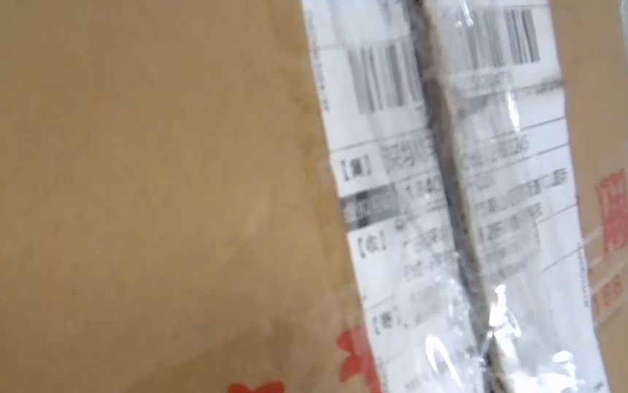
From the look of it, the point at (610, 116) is 17.8 cm from the camera.
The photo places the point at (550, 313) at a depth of 13.7 cm.
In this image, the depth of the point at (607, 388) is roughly 15.0 cm.
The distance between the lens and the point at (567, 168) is 15.3 cm.
